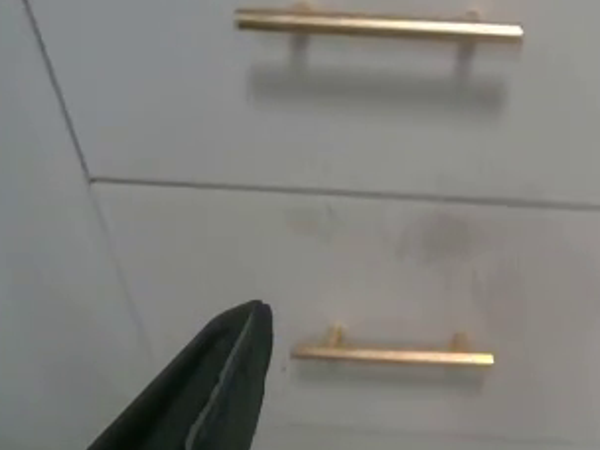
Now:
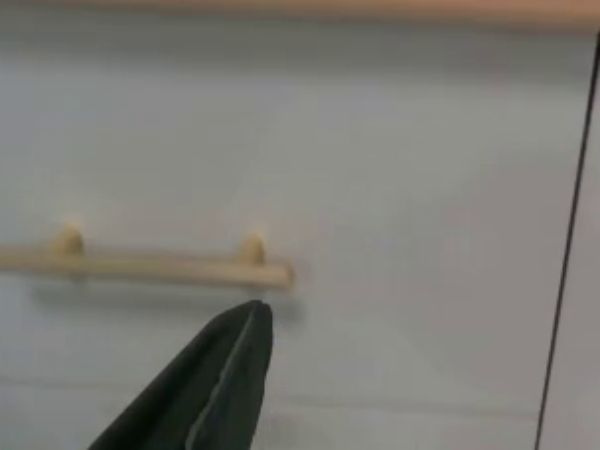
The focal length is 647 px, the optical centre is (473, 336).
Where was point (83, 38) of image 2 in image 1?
out of view
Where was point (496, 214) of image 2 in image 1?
out of view
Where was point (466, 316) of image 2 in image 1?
out of view
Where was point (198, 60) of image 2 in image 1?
out of view
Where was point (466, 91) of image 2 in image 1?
out of view
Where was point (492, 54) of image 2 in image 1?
out of view
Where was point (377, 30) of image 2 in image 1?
out of view
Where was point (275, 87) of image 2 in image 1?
out of view
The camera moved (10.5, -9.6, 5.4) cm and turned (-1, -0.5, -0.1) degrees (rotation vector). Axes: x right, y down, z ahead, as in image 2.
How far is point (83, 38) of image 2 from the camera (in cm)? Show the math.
In image 1: out of view, so can't triangulate
Estimated depth: about 23.7 cm
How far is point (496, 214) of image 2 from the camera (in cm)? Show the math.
In image 1: out of view, so can't triangulate
Estimated depth: about 28.5 cm
